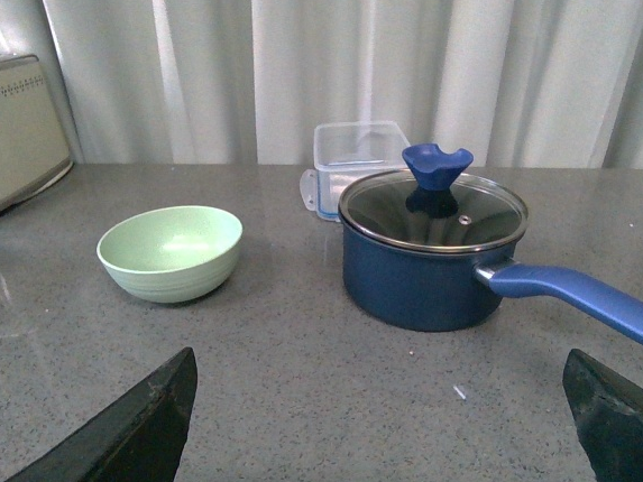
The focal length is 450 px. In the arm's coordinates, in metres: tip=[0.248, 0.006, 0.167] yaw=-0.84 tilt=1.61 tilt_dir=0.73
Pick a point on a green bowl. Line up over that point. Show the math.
Green bowl: pixel (172, 253)
Going straight down, the gripper lands: below the image
Error right in the image ≈ -0.190 m
Error up in the image ≈ 0.356 m
Image right, in the arm's axes = (cos(yaw), sin(yaw)) = (cos(-0.84), sin(-0.84)) = (0.667, -0.745)
Image up, in the arm's axes = (-sin(yaw), cos(yaw)) = (0.745, 0.667)
Move = error right * image right + error up * image up = -0.190 * (0.667, -0.745) + 0.356 * (0.745, 0.667) = (0.138, 0.379) m
New position = tip + move = (0.248, 0.006) + (0.138, 0.379) = (0.386, 0.385) m
Distance to move = sqrt(0.138^2 + 0.379^2) = 0.403 m
Lined up to begin with (within 0.02 m)? 0.403 >= 0.02, so no
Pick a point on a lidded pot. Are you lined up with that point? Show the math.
Lidded pot: pixel (430, 260)
Going straight down, the gripper lands: below the image
Error right in the image ≈ 0.063 m
Error up in the image ≈ 0.231 m
Image right, in the arm's axes = (cos(yaw), sin(yaw)) = (cos(-0.84), sin(-0.84)) = (0.667, -0.745)
Image up, in the arm's axes = (-sin(yaw), cos(yaw)) = (0.745, 0.667)
Move = error right * image right + error up * image up = 0.063 * (0.667, -0.745) + 0.231 * (0.745, 0.667) = (0.214, 0.107) m
New position = tip + move = (0.248, 0.006) + (0.214, 0.107) = (0.462, 0.113) m
Distance to move = sqrt(0.214^2 + 0.107^2) = 0.239 m
Lined up (within 0.02 m)? 0.239 >= 0.02, so no
